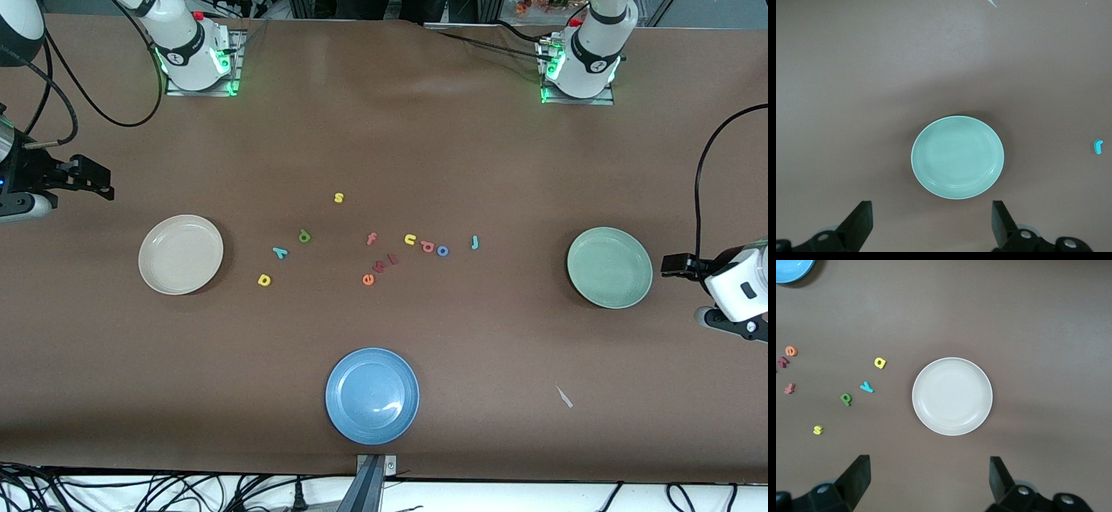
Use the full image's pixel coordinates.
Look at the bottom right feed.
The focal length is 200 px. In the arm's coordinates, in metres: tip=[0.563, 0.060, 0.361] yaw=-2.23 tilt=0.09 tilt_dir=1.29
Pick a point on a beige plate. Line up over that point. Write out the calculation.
Beige plate: pixel (952, 396)
Where the gripper would land: (951, 389)
Offset right in the image ≈ 0.004 m
Offset up in the image ≈ -0.018 m
Image right, in the arm's axes = (cos(yaw), sin(yaw)) = (cos(-2.23), sin(-2.23)) = (-0.612, -0.790)
Image up, in the arm's axes = (-sin(yaw), cos(yaw)) = (0.790, -0.612)
Move = offset right × image right + offset up × image up = 0.004 × (-0.612, -0.790) + (-0.018) × (0.790, -0.612) = (-0.017, 0.008) m
Target = tip + move = (0.563, 0.060) + (-0.017, 0.008) = (0.546, 0.068) m
Length of the move = √((-0.017)² + 0.008²) = 0.019 m
Lined up before the move (within 0.02 m)? 0.019 < 0.02, so yes
